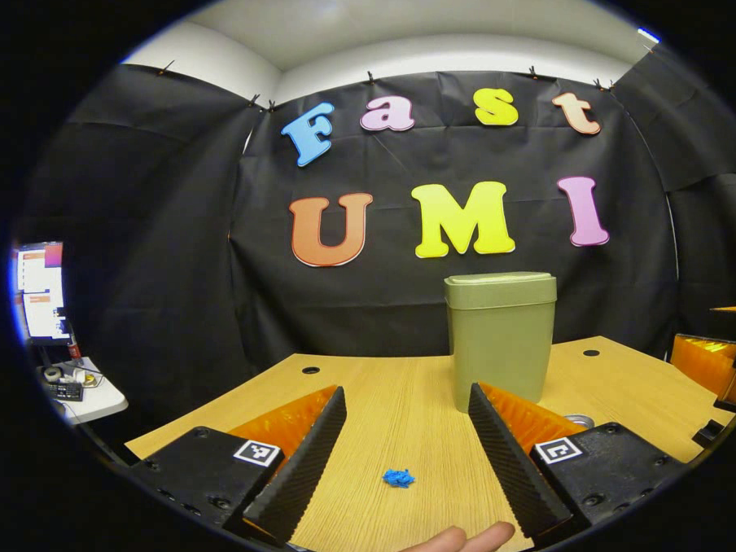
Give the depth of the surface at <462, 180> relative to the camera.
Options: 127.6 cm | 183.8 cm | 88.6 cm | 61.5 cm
88.6 cm
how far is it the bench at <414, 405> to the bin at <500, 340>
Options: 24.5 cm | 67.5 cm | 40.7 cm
24.5 cm
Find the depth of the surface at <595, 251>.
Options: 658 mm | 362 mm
658 mm
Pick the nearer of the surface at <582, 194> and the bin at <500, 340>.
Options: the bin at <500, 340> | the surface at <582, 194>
the bin at <500, 340>
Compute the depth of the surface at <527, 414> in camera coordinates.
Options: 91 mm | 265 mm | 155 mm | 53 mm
91 mm
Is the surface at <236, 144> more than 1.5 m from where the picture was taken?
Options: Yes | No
No
